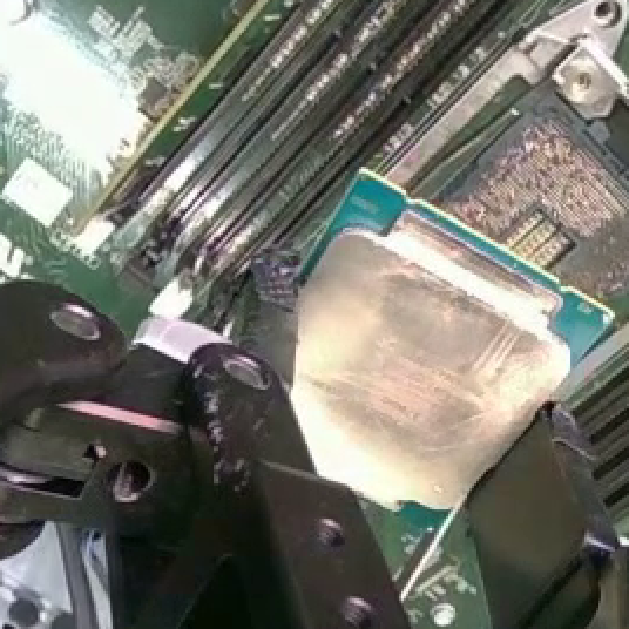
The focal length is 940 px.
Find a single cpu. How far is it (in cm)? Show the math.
Location: (428, 362)
Edge pixels: (299, 291), (525, 426)
Span in pixels = √((525 - 299)² + (426 - 291)²) = 263 px
True span ≈ 4.2 cm
Distance from the camera = focal length × true span / span in pixels = 940 × 4.2 / 263 = 15.0 cm
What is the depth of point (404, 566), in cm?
28.4
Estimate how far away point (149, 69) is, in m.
0.20
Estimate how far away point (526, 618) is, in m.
0.13
